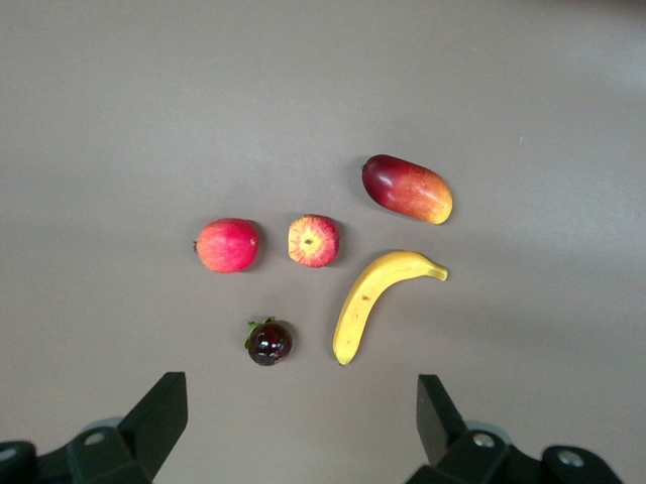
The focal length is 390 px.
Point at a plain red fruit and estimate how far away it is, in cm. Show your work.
Location: (227, 241)
Endpoints: (195, 245), (257, 245)
Size in pixels = 257 - 195 = 62 px
Physical size: about 8.1 cm
Depth = focal length * physical size / size in pixels = 390 * 8.1 / 62 = 51.0 cm
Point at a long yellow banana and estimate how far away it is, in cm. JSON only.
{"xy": [398, 266], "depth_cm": 50.5}
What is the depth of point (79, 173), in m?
0.58
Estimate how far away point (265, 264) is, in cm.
56.3
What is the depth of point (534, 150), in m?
0.50
